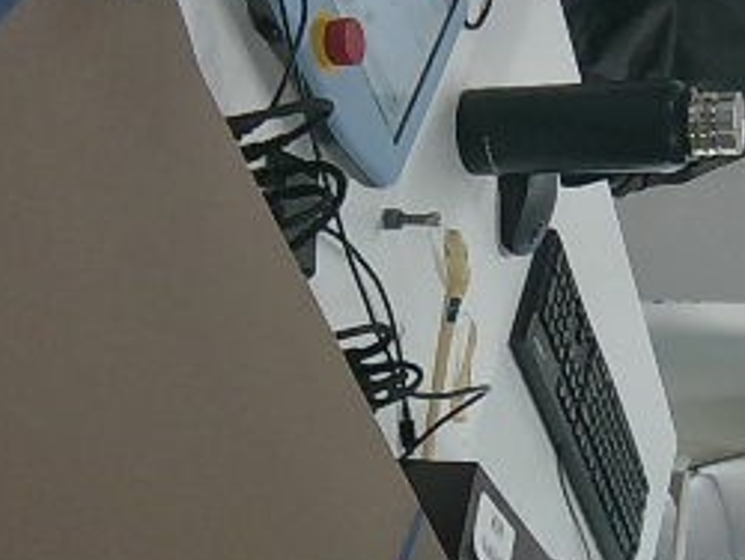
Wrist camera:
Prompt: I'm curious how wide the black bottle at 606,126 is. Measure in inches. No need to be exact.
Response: 3 in.

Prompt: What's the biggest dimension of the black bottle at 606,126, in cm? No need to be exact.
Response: 23 cm.

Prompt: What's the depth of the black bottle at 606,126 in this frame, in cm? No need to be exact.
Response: 108 cm.

